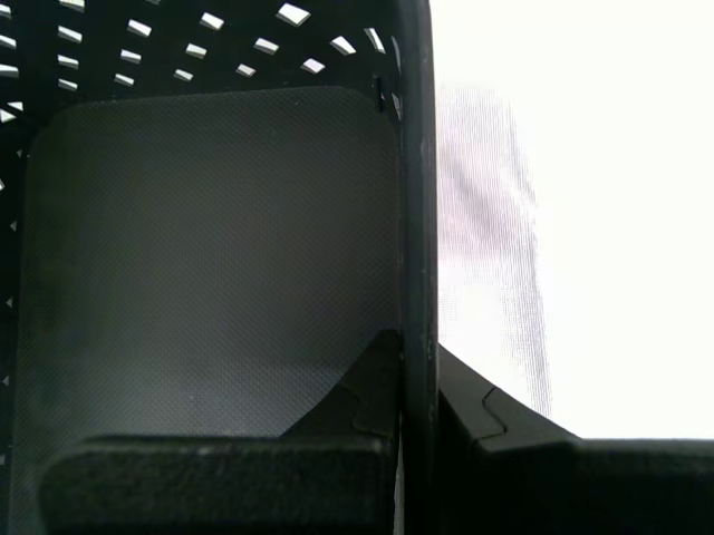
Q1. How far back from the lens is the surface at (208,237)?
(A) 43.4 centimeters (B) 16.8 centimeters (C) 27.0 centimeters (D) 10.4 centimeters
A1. (B) 16.8 centimeters

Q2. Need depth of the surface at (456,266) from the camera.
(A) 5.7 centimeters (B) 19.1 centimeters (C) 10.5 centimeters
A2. (B) 19.1 centimeters

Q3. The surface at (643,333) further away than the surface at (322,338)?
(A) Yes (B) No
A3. (A) Yes

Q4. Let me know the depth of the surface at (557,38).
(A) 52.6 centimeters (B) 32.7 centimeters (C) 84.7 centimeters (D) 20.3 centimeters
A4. (D) 20.3 centimeters

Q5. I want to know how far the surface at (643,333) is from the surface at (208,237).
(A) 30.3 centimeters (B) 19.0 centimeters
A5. (B) 19.0 centimeters

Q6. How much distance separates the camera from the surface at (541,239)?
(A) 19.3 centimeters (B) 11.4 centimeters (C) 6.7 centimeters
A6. (A) 19.3 centimeters

